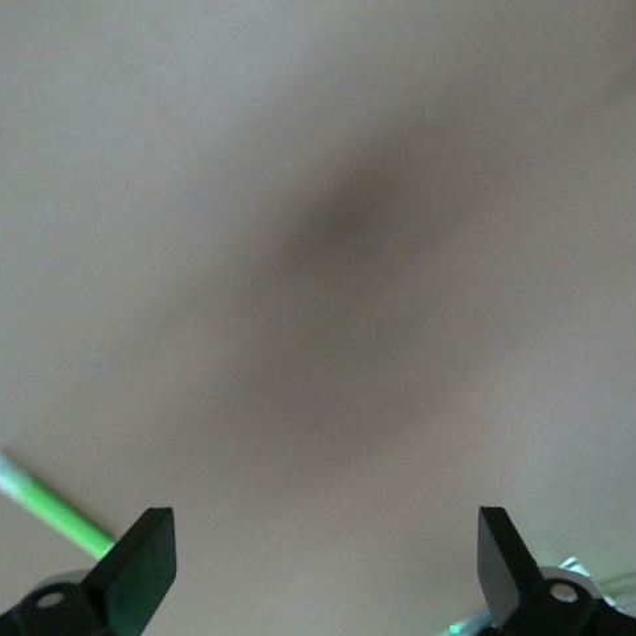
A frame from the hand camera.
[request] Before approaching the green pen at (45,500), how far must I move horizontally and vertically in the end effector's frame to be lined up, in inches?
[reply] 9.6 inches left / 4.0 inches down.
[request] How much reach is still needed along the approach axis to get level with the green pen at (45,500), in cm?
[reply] 23.9 centimeters.
